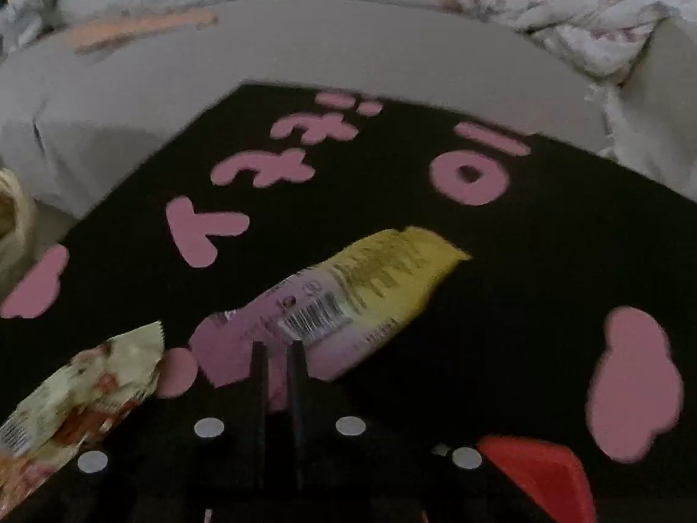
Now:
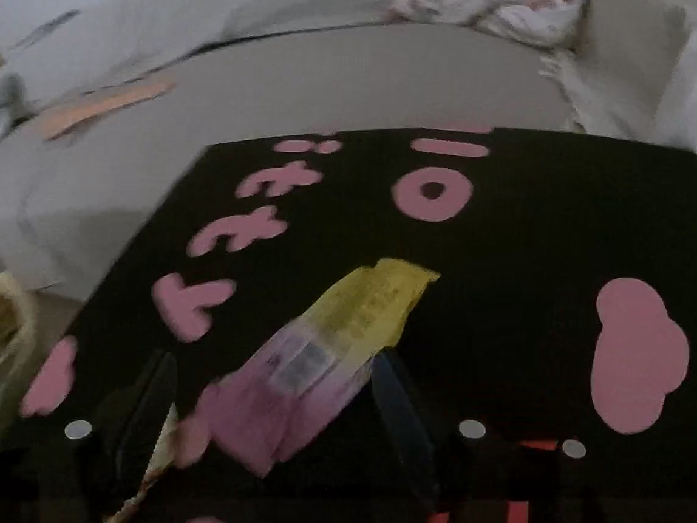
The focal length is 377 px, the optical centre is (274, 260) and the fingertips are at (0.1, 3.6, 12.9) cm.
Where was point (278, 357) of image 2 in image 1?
[293, 300]
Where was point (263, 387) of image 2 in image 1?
[270, 328]
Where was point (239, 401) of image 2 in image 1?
[240, 339]
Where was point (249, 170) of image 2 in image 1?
[285, 113]
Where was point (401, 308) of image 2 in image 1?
[428, 278]
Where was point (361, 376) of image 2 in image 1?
[377, 337]
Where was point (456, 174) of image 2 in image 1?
[494, 165]
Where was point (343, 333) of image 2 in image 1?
[365, 290]
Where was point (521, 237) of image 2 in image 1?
[549, 243]
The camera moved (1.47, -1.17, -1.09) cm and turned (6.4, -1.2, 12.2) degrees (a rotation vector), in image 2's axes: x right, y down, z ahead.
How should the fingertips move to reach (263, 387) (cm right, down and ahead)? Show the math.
Match in image 1: (270, 328)
Lens distortion: small
Corrected for the turn = (270, 328) rotated by (-6.4, 1.2, -12.2) degrees = (297, 371)
Parallax in x = 297 - 263 = 34 px
Pixels from centre = 297 - 274 = 23 px
Depth = (focal length * move right - pixels from centre * move ahead) / parallax = (377 * 1.47 - 23 * (-1.09)) / 34 = (554.19 - (-25.07)) / 34 = 579.26 / 34 = 17.0 cm
Right of the camera ≈ -0.5 cm
Down from the camera ≈ 5.9 cm
Offset = (right, down, depth) - fingertips = (-0.5, 5.9, 17.0) - (0.1, 3.6, 12.9) = (-0.6, 2.3, 4.1) cm
Between the fingers? no
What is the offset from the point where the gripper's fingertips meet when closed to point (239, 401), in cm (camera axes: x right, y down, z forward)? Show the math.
Match in image 1: (240, 339)
Lens distortion: small
Corrected for the turn = (240, 339) rotated by (-6.4, 1.2, -12.2) degrees = (269, 389)
Parallax in x = 269 - 239 = 30 px
Pixels from centre = 269 - 274 = -5 px
Depth = (focal length * move right - pixels from centre * move ahead) / parallax = (377 * 1.47 - (-5) * (-1.09)) / 30 = (554.19 - 5.45) / 30 = 548.74 / 30 = 18.3 cm
Right of the camera ≈ -1.8 cm
Down from the camera ≈ 7.2 cm
Offset = (right, down, depth) - fingertips = (-1.8, 7.2, 18.3) - (0.1, 3.6, 12.9) = (-1.9, 3.6, 5.4) cm
Between the fingers? no
